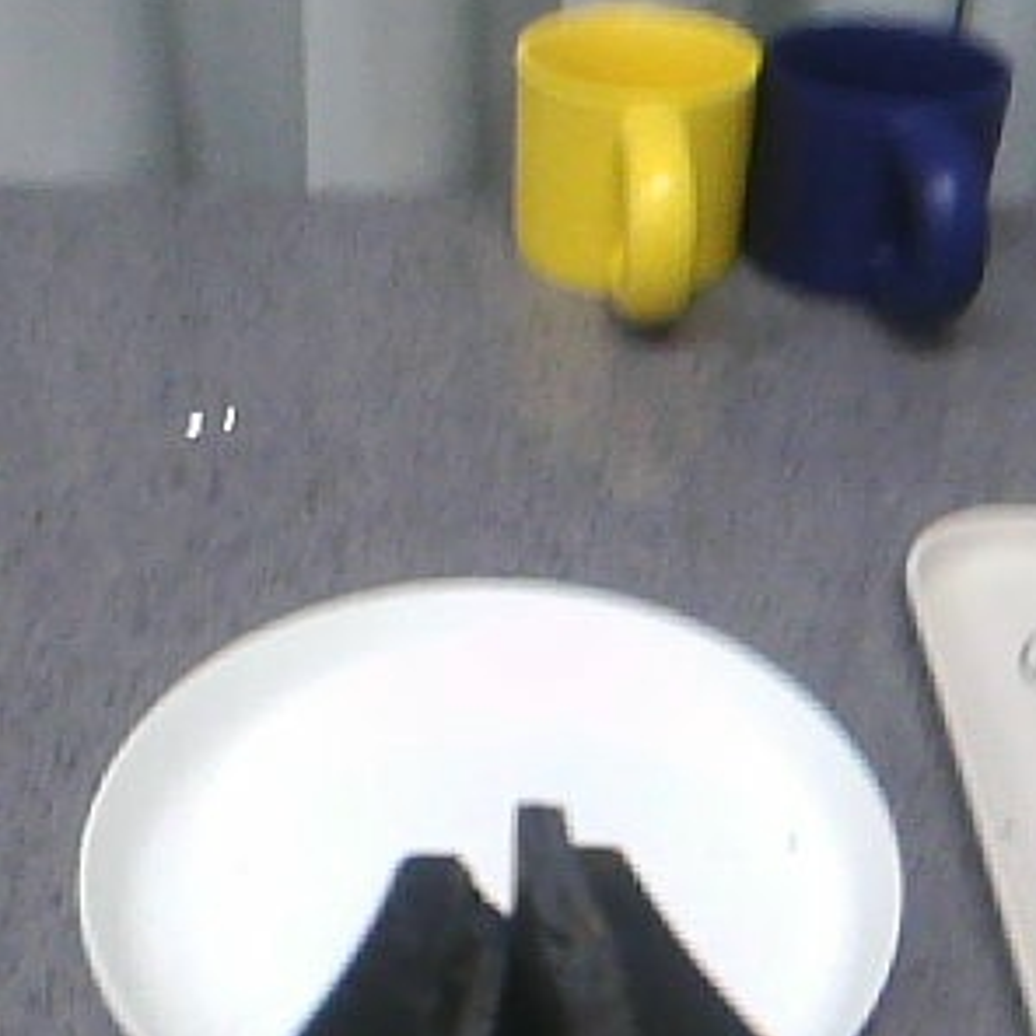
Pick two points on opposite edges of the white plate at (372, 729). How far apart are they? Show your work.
True span: about 18.6 cm
Edges: (82, 863), (885, 815)
Apparent span = sqrt((885 - 82)^2 + (863 - 815)^2) = 804 px
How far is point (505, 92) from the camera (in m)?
0.70
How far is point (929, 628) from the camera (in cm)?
46.8
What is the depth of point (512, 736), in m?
0.45
